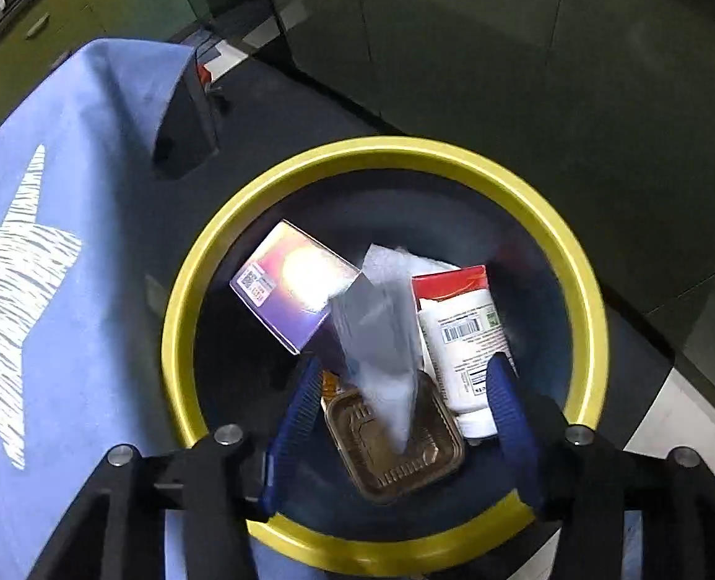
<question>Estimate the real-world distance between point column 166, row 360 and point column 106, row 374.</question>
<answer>1.7 in</answer>
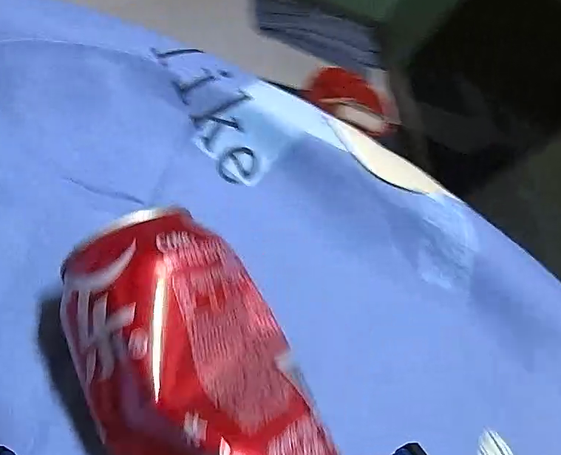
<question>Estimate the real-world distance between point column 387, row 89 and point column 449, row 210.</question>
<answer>57.5 in</answer>
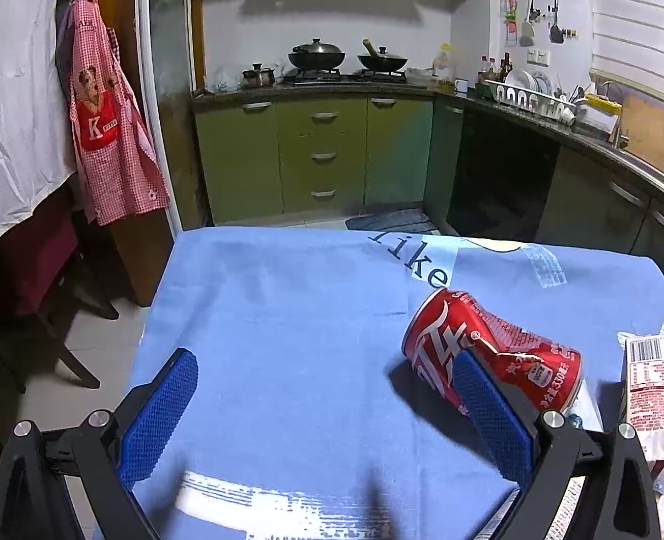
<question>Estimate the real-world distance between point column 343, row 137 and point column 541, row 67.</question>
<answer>49.6 in</answer>
